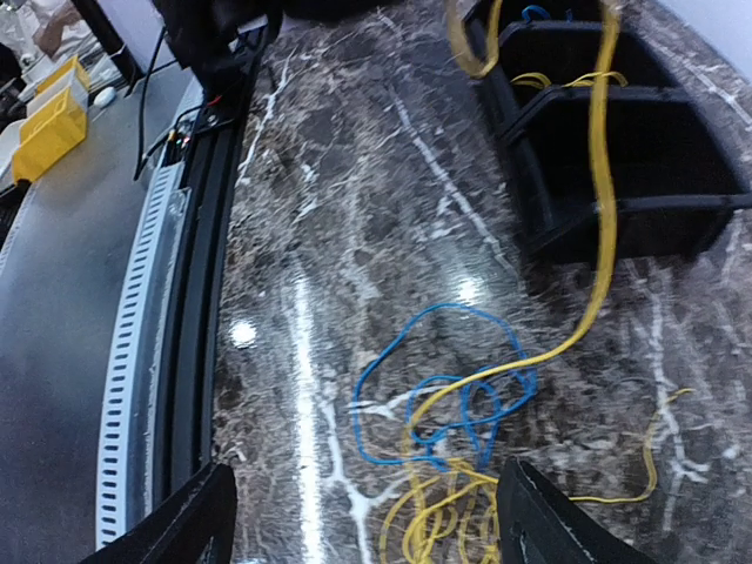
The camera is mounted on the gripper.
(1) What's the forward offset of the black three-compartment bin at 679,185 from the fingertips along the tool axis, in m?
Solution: 0.229 metres
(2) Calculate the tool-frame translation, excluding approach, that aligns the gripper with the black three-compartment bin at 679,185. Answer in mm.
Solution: right: 282 millimetres; up: 47 millimetres
